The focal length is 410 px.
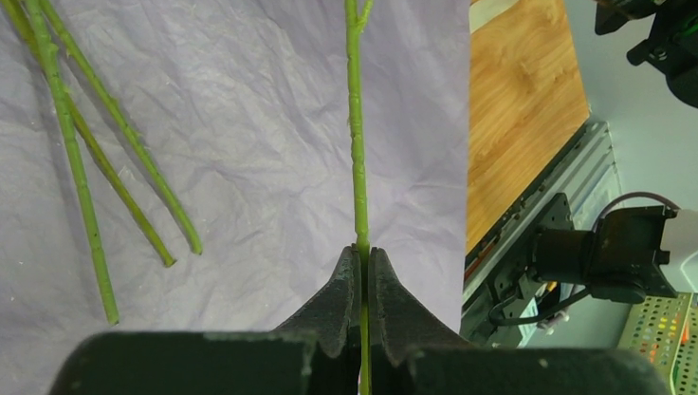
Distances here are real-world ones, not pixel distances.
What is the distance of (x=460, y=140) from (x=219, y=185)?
0.234 meters

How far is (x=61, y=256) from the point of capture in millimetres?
201

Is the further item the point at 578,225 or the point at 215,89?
the point at 578,225

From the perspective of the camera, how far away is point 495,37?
1.459 feet

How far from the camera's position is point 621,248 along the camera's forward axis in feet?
1.256

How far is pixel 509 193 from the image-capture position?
0.458 meters

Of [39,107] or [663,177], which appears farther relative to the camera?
[663,177]

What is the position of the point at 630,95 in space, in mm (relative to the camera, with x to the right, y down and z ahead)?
(430, -156, 604)

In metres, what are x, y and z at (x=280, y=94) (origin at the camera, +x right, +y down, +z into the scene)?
(-0.045, -0.067, 0.272)

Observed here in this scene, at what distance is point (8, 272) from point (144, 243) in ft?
0.186

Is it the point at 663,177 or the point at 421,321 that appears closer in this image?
the point at 421,321

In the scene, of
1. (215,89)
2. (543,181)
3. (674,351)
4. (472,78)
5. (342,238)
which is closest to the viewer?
(215,89)

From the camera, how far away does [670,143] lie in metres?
0.599

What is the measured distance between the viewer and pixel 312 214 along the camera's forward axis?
0.291m

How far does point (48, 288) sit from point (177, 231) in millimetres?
63

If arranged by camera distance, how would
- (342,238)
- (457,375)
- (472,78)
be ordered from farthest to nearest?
1. (472,78)
2. (342,238)
3. (457,375)

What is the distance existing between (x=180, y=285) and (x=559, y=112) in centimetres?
50.9

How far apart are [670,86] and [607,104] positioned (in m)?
0.501

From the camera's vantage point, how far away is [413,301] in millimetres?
95

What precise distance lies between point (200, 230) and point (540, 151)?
0.424 metres

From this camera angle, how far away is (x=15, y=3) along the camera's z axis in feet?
0.623

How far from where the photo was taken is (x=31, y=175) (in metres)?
0.194

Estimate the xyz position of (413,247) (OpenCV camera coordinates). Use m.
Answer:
(0.055, 0.043, 0.349)
